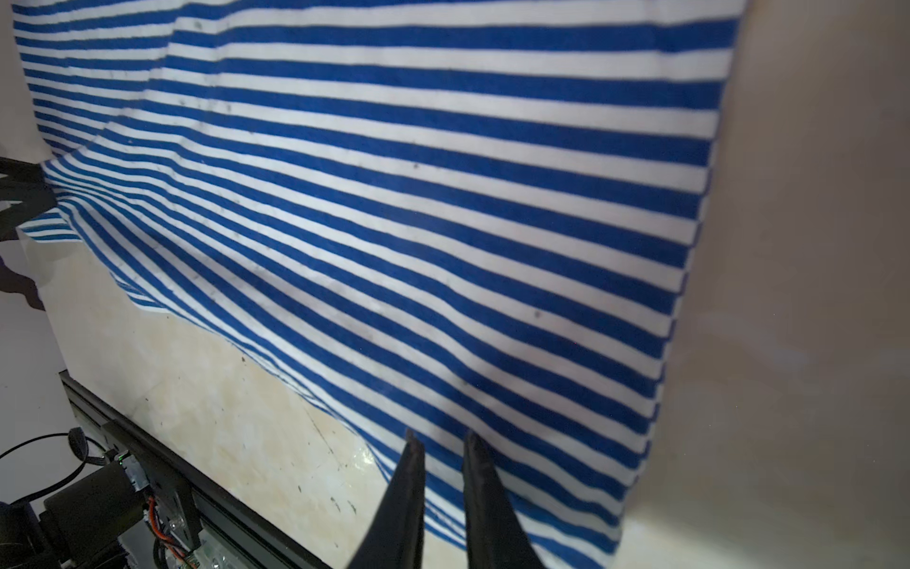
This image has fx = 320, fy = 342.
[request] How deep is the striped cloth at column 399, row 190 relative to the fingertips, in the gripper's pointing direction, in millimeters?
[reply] approx. 28mm
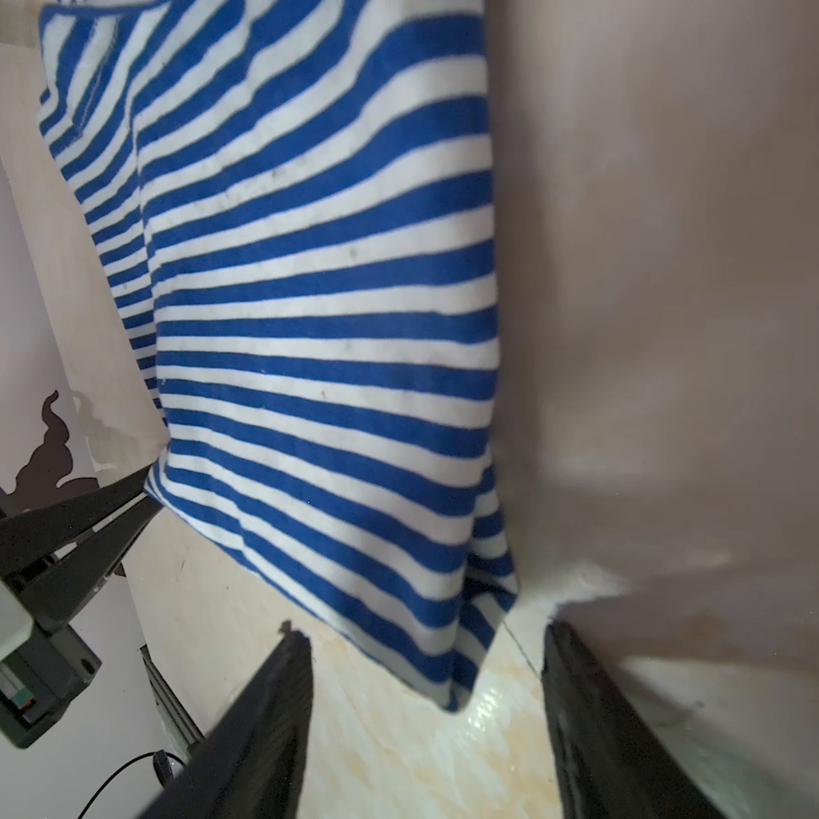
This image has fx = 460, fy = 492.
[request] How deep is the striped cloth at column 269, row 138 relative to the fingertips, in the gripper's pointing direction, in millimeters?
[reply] approx. 40mm
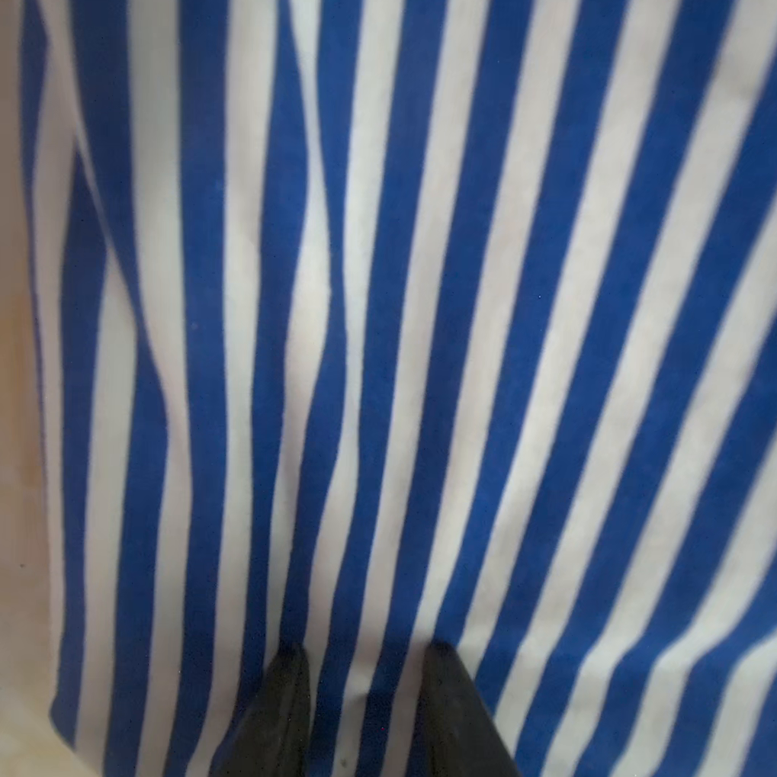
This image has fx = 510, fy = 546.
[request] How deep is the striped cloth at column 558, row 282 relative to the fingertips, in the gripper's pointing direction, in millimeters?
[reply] approx. 8mm
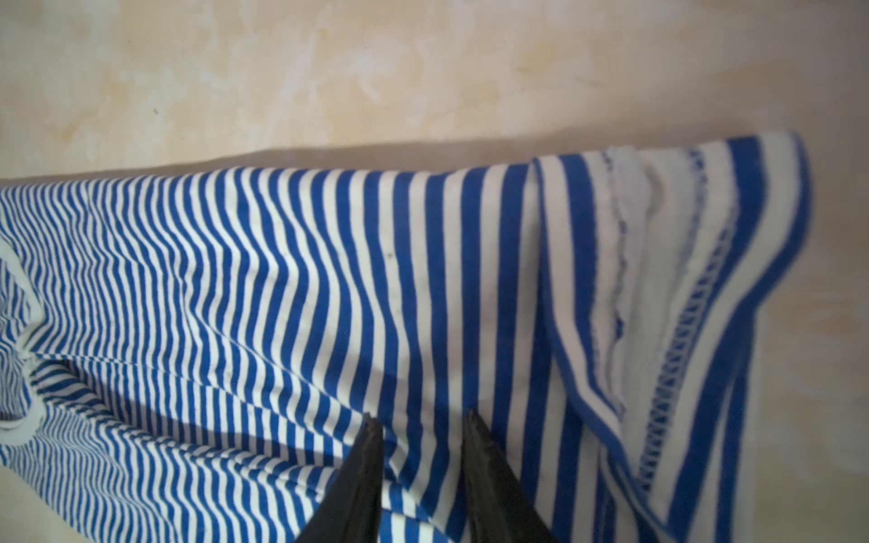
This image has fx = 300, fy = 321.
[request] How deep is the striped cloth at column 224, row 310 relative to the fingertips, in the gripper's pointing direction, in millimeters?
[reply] approx. 42mm
